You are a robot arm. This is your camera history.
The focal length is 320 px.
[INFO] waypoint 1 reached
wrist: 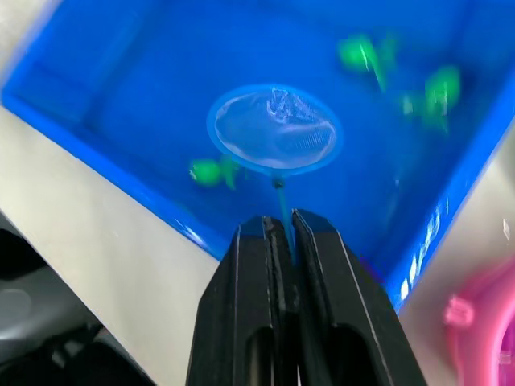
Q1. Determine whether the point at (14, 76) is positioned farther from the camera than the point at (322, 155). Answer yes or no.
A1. yes

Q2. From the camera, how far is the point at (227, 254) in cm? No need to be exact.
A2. approx. 7 cm

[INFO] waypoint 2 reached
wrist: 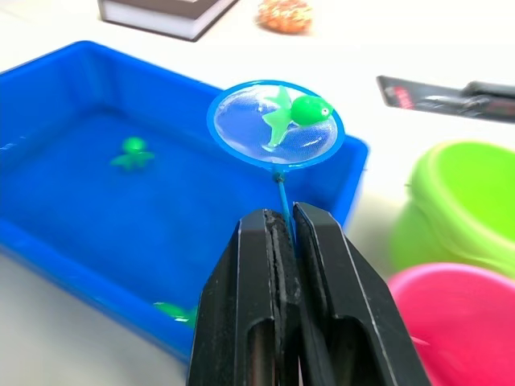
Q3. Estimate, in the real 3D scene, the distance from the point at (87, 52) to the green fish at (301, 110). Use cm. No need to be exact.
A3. approx. 23 cm

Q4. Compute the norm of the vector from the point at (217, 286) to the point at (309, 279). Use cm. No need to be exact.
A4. approx. 2 cm

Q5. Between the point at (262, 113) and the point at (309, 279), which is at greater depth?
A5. the point at (262, 113)

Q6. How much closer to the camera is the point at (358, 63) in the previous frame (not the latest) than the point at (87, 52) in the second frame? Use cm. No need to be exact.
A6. 9 cm

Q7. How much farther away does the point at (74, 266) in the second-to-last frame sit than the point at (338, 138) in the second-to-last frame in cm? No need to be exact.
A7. approx. 9 cm

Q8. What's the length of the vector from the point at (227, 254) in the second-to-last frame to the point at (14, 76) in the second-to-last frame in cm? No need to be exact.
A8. approx. 23 cm

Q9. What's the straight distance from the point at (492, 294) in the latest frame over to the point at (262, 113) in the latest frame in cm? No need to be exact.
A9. approx. 16 cm

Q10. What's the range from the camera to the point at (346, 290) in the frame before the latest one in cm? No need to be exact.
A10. approx. 6 cm

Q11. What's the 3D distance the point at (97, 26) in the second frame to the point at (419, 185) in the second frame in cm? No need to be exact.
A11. approx. 59 cm

